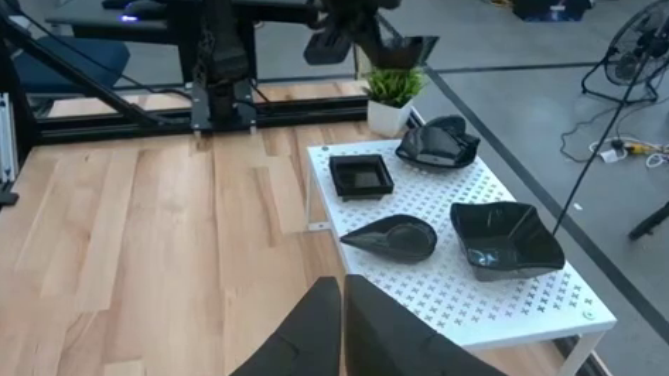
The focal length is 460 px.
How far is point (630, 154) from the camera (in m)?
2.452
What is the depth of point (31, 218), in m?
0.694
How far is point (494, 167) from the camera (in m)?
2.351
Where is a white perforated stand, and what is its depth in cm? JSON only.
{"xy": [508, 313], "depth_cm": 40.5}
